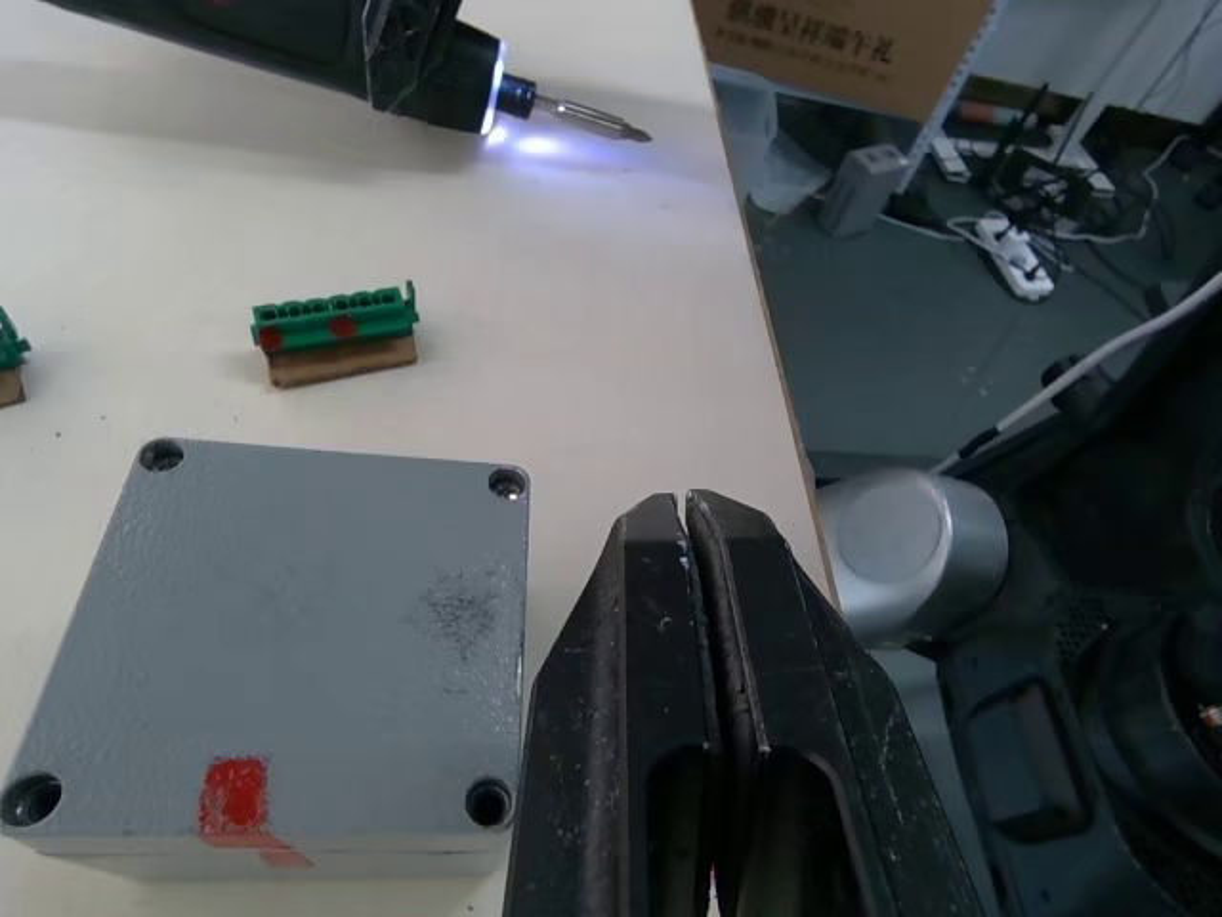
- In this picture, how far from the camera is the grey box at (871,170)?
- approximately 133.2 centimetres
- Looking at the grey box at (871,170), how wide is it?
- approximately 10.7 centimetres
